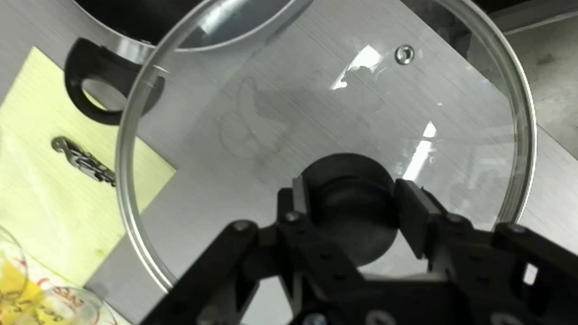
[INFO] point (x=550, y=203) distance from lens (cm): 35.5
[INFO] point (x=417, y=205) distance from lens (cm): 14.5
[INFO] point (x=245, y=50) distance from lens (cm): 35.8
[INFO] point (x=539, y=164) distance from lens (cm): 34.6
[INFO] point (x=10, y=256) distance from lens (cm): 47.8
